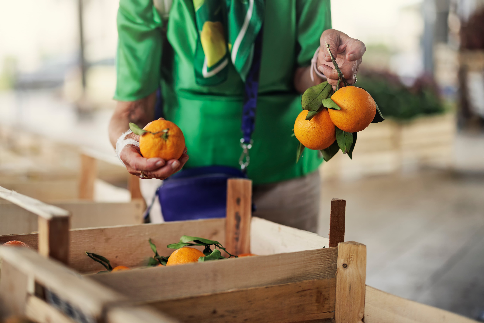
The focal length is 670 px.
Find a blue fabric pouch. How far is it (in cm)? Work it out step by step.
Position in the image: (196, 193)
Endpoints: (161, 207), (244, 175)
Apparent size = √((244 - 161)² + (207 - 175)²) = 89 px
Physical size ≈ 18.4 cm
Distance from the camera = focal length × physical size / apparent size = 670 × 18.4 / 89 = 138.5 cm
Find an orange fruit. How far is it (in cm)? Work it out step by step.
Position in the image: (353, 109)
Endpoints: (350, 131), (355, 86)
Apparent size = √((355 - 350)² + (131 - 86)²) = 45 px
Physical size ≈ 7.0 cm
Distance from the camera = focal length × physical size / apparent size = 670 × 7.0 / 45 = 104.2 cm
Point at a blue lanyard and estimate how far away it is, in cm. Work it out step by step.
Position in the image: (250, 103)
Endpoints: (243, 170), (262, 27)
Apparent size = √((262 - 243)² + (170 - 27)²) = 144 px
Physical size ≈ 28.5 cm
Distance from the camera = focal length × physical size / apparent size = 670 × 28.5 / 144 = 132.6 cm
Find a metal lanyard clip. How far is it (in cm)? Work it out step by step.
Position in the image: (245, 154)
Endpoints: (243, 170), (250, 139)
Apparent size = √((250 - 243)² + (170 - 139)²) = 32 px
Physical size ≈ 6.5 cm
Distance from the camera = focal length × physical size / apparent size = 670 × 6.5 / 32 = 136.1 cm
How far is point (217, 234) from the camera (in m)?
1.311
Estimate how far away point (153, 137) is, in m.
1.054
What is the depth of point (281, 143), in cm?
140.0
